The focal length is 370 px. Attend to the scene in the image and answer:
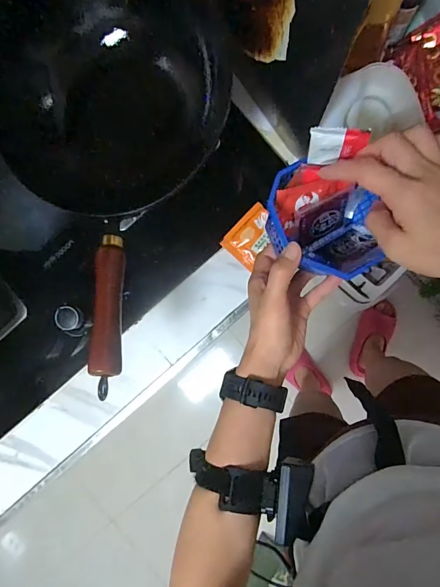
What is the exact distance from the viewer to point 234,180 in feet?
2.145

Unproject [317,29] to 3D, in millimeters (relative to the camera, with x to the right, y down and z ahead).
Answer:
(134, -354, 519)

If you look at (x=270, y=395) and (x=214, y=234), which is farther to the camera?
(x=214, y=234)

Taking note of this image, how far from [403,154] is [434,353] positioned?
1.297m

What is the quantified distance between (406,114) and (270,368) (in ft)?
1.286

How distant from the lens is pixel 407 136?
11.79 inches

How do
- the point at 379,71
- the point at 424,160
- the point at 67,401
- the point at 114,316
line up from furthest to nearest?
the point at 67,401 → the point at 379,71 → the point at 114,316 → the point at 424,160

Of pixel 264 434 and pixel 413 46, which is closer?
pixel 264 434

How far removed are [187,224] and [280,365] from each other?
39.6cm

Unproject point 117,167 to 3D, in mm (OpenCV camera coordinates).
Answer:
(-156, -190, 595)

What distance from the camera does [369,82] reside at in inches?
19.93

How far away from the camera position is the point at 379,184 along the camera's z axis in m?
0.287

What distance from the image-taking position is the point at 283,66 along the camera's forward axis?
0.561 metres

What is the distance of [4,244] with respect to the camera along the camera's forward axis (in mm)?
758

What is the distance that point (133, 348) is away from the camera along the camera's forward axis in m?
0.622

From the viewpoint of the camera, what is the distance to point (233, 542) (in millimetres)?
302

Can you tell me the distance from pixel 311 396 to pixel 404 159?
0.668 metres

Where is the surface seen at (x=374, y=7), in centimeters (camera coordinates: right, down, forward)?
(18.2, -33.2, 44.7)

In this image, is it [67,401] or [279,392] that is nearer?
[279,392]

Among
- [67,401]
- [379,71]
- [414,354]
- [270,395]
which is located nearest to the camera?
[270,395]

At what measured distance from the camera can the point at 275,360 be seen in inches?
13.70

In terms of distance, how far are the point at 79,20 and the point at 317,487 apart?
634mm

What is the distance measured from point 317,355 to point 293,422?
0.701 meters
